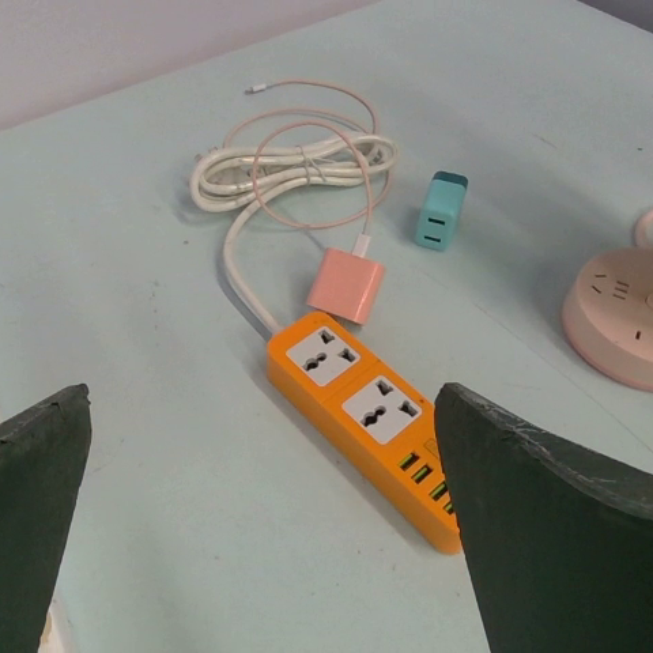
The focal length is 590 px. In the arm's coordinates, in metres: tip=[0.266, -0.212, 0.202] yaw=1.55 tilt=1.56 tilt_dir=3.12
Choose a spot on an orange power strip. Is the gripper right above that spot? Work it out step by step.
Orange power strip: pixel (354, 397)
Going straight down, the gripper lands at: (282, 607)
Offset right in the image ~ 0.045 m
Offset up in the image ~ 0.104 m
Image right, in the arm's axes = (cos(yaw), sin(yaw)) = (cos(1.55), sin(1.55)) = (0.021, 1.000)
Image up, in the arm's axes = (-sin(yaw), cos(yaw)) = (-1.000, 0.021)
Move = offset right * image right + offset up * image up = 0.045 * (0.021, 1.000) + 0.104 * (-1.000, 0.021) = (-0.103, 0.047) m
Target = tip + move = (0.266, -0.212) + (-0.103, 0.047) = (0.163, -0.165) m
Distance to move = sqrt((-0.103)**2 + 0.047**2) = 0.113 m
Lined up (within 0.02 m)? 0.113 >= 0.02, so no
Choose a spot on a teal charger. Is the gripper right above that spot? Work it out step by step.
Teal charger: pixel (449, 184)
Going straight down, the gripper lands at: (282, 607)
Offset right in the image ~ 0.131 m
Offset up in the image ~ 0.278 m
Image right, in the arm's axes = (cos(yaw), sin(yaw)) = (cos(1.55), sin(1.55)) = (0.021, 1.000)
Image up, in the arm's axes = (-sin(yaw), cos(yaw)) = (-1.000, 0.021)
Move = offset right * image right + offset up * image up = 0.131 * (0.021, 1.000) + 0.278 * (-1.000, 0.021) = (-0.275, 0.137) m
Target = tip + move = (0.266, -0.212) + (-0.275, 0.137) = (-0.009, -0.075) m
Distance to move = sqrt((-0.275)**2 + 0.137**2) = 0.307 m
Lined up (within 0.02 m)? 0.307 >= 0.02, so no
